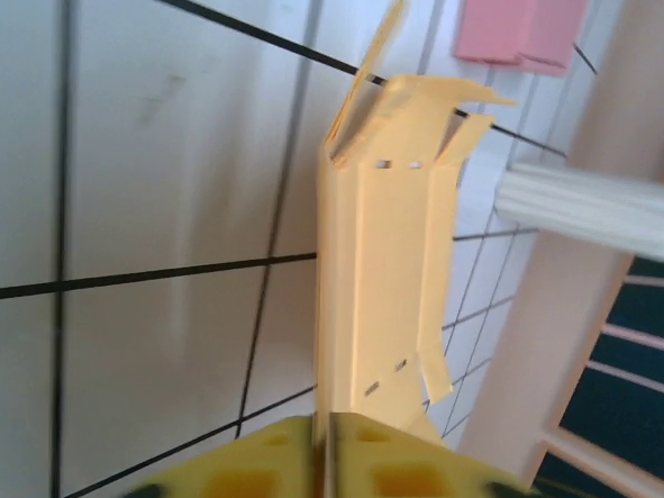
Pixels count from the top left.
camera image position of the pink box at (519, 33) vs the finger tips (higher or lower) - Higher
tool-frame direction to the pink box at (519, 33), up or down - Up
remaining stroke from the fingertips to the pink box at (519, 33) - 23 cm
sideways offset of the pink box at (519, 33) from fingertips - Right: 12 cm
